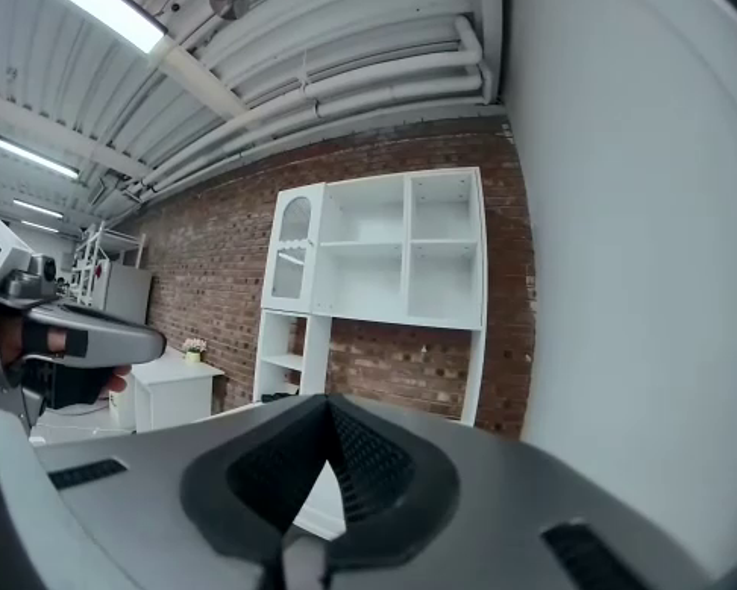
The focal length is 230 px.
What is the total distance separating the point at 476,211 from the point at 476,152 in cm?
62.4

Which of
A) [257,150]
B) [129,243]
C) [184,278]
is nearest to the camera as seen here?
[257,150]

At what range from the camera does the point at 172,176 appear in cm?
168.4

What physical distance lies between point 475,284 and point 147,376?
1828mm

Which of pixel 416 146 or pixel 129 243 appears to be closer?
pixel 416 146

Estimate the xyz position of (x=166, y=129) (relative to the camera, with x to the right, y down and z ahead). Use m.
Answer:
(-1.998, -1.693, 1.419)

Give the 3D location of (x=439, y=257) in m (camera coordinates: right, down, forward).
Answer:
(0.330, -0.173, 1.042)

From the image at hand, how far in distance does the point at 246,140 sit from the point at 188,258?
4.119 ft

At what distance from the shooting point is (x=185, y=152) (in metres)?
1.387

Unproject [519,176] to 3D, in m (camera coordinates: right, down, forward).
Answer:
(0.855, -0.636, 1.079)

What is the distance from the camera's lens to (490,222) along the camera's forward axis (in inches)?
43.56

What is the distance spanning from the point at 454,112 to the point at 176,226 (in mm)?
2830

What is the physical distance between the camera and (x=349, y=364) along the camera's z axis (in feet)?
4.037

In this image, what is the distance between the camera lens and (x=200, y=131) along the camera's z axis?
1566 mm

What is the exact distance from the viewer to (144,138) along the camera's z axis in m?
1.439

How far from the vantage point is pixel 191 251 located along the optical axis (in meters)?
1.775

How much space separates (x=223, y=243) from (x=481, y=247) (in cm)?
185.3

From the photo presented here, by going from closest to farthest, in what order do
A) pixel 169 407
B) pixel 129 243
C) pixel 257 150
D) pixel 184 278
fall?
1. pixel 169 407
2. pixel 257 150
3. pixel 184 278
4. pixel 129 243

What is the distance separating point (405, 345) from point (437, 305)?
0.268 metres

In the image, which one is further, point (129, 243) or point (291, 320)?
point (129, 243)

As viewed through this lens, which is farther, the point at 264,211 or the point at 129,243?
the point at 129,243

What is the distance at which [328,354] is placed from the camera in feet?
4.141

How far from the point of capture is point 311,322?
3.313ft
